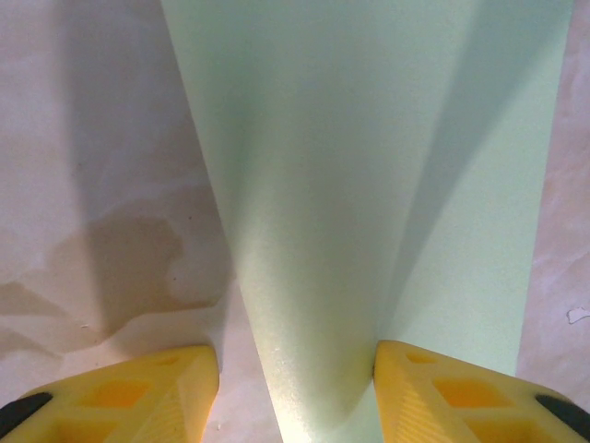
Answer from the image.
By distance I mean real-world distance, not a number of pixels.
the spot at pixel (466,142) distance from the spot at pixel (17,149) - 3.8 in.
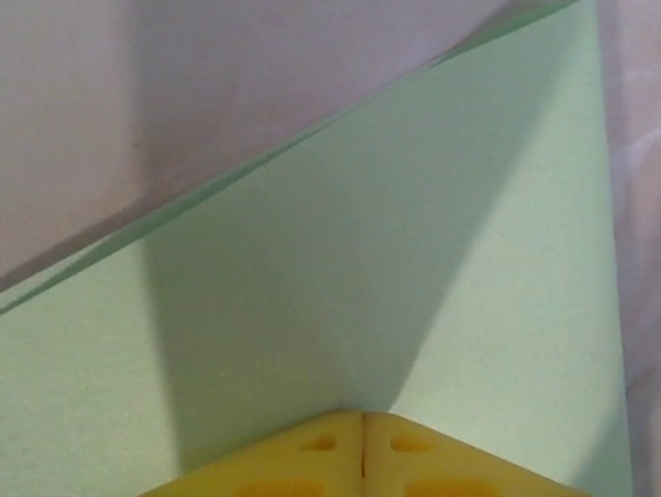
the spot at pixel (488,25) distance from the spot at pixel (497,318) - 1.8 in.
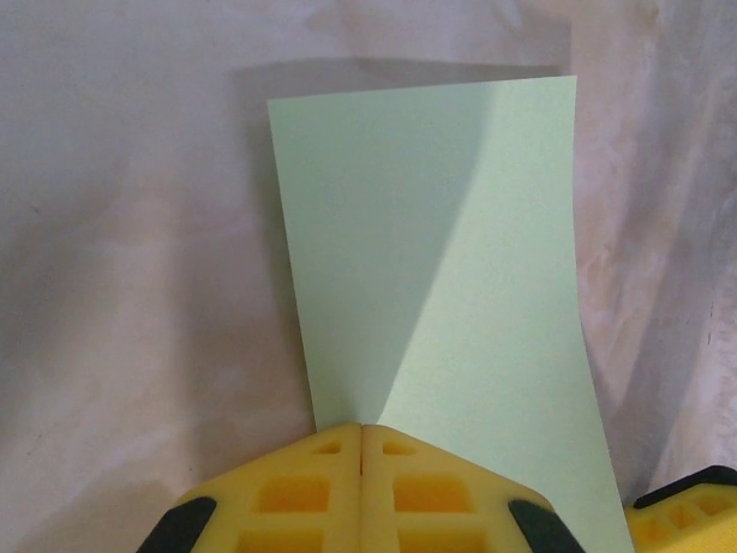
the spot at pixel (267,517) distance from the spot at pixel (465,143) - 3.4 in.
